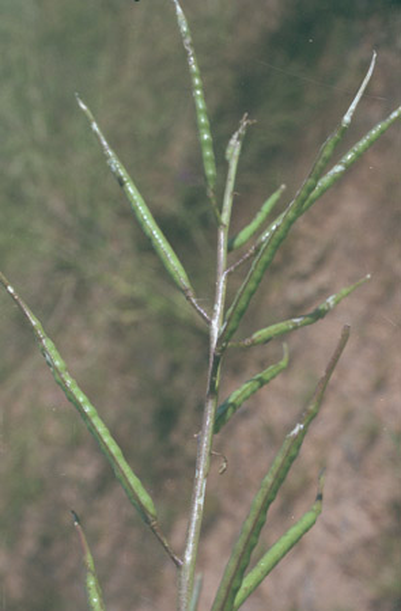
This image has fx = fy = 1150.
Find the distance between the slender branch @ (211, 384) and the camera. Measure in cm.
Approximately 20.0 centimetres.
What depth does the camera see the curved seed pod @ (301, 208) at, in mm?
192 millimetres or so.
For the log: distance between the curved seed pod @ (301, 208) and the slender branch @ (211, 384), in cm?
Looks like 3.4 centimetres.
